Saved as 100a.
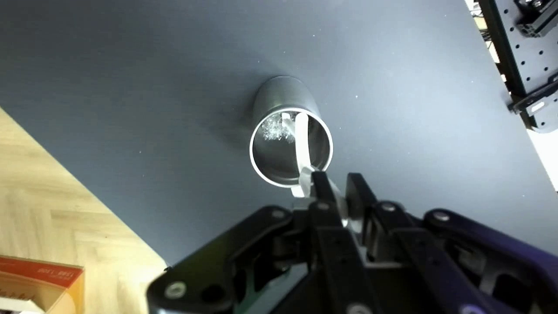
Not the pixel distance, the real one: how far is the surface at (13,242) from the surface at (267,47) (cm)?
162.6 centimeters
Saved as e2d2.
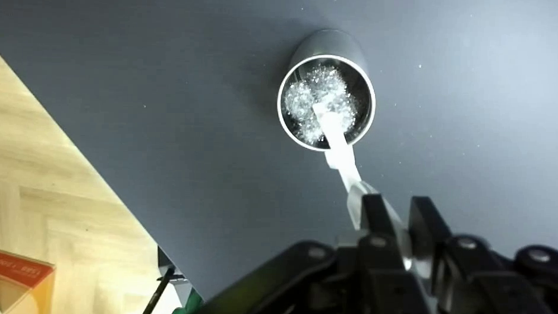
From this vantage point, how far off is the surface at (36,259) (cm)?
166.3 centimeters
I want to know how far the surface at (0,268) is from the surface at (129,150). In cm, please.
123.1 centimeters
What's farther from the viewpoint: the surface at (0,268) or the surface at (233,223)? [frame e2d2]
the surface at (0,268)
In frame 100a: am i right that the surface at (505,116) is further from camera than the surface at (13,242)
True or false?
false
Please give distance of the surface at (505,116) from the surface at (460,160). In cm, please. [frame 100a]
10.4 centimeters
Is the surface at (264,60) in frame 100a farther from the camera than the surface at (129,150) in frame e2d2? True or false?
false
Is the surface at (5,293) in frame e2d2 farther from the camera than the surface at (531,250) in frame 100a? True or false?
true
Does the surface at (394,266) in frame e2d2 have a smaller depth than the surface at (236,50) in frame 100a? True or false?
true
